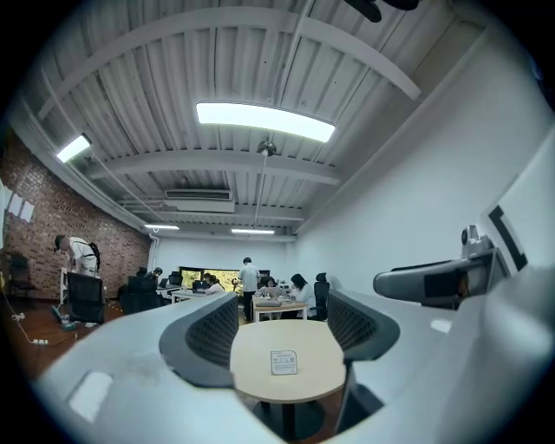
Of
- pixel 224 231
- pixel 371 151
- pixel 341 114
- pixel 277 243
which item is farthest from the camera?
pixel 277 243

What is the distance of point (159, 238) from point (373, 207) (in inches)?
240.16

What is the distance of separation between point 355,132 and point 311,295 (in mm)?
2510

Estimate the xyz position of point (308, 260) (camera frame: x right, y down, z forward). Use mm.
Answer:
(698, 907, 3340)

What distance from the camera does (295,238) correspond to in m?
4.369

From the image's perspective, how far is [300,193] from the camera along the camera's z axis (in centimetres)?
284.7

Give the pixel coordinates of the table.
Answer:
[261, 373]

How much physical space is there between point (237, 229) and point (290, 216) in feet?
4.724

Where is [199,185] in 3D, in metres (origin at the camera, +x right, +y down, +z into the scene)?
(-1.676, -0.833, 2.346)

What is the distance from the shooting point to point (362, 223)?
169.6 cm

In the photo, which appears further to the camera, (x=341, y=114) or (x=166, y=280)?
(x=166, y=280)

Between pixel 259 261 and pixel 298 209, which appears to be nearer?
pixel 298 209

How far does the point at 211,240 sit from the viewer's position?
13.788 feet

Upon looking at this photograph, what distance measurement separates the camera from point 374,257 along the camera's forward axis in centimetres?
146.6

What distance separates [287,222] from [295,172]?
2.668 metres

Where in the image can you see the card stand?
(284, 363)

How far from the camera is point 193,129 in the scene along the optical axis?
1.285 m

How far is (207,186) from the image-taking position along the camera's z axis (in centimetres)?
241.1
